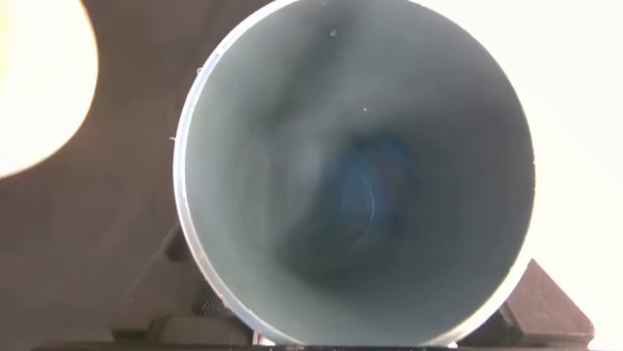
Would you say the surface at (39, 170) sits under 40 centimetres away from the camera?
yes
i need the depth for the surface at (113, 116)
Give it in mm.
about 223 millimetres
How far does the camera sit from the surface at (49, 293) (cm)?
about 20.2 centimetres
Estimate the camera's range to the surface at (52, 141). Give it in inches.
about 4.5 inches
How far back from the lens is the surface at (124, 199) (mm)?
about 235 millimetres
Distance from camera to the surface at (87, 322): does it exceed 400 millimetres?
no
